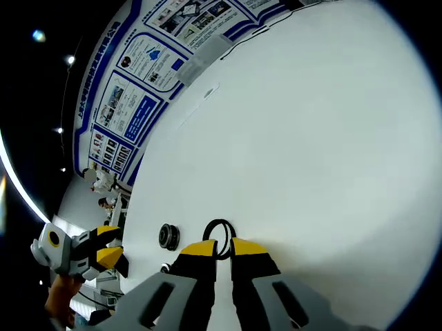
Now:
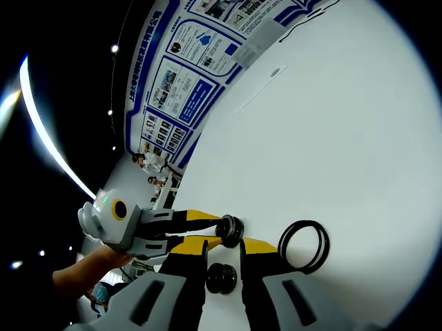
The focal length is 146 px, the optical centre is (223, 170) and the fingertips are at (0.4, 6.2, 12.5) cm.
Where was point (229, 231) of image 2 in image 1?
[167, 237]
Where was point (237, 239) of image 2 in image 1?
[175, 243]
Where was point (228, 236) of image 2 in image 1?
[167, 241]
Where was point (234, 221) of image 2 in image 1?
[170, 229]
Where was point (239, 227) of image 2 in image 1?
[176, 233]
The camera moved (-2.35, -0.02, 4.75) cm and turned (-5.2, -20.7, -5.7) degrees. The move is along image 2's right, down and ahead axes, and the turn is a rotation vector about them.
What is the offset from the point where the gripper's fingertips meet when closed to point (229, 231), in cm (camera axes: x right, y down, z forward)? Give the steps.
In image 1: (167, 237)
Lens distortion: too large to triangulate
Estimated depth: about 16.8 cm
Right of the camera: about 0.7 cm
Down from the camera: about 7.4 cm
From the fingertips = (right, down, depth) - fingertips = (0.7, 7.4, 16.8) - (0.4, 6.2, 12.5) = (0.3, 1.2, 4.3) cm
Is that point where the fingertips would close? no
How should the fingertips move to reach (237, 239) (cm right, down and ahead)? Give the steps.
In image 1: (175, 243)
Lens distortion: too large to triangulate
Estimated depth: about 16.7 cm
Right of the camera: about 1.7 cm
Down from the camera: about 8.5 cm
From the fingertips = (right, down, depth) - fingertips = (1.7, 8.5, 16.7) - (0.4, 6.2, 12.5) = (1.3, 2.3, 4.2) cm
Is that point where the fingertips would close? no
